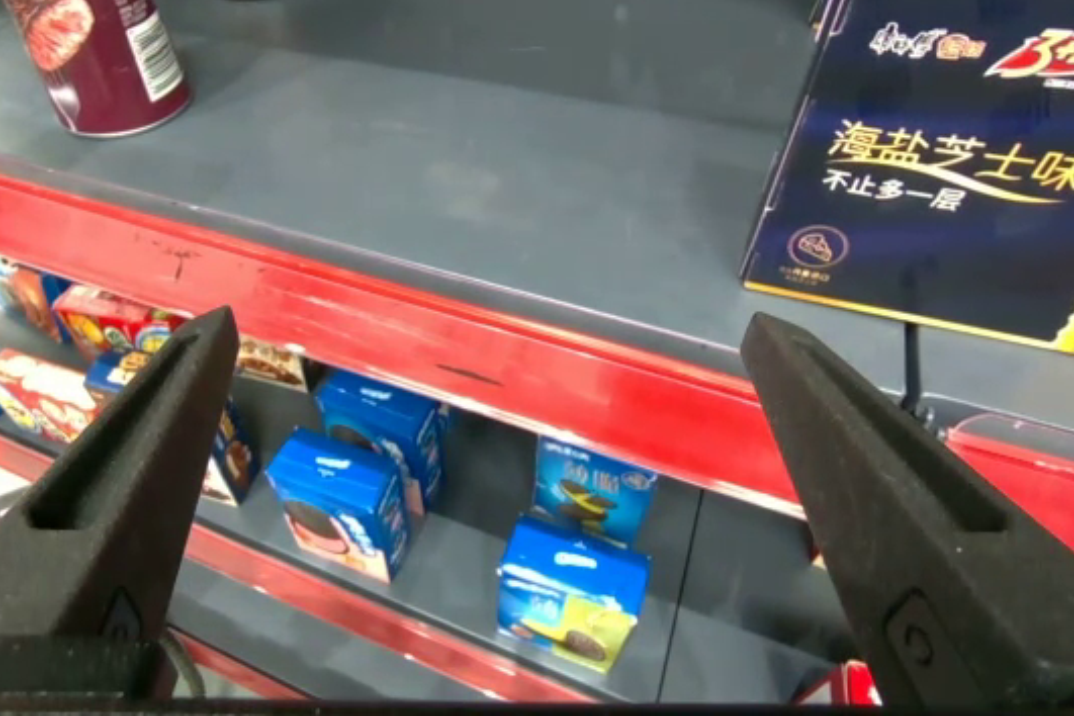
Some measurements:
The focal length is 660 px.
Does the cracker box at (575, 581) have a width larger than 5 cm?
yes
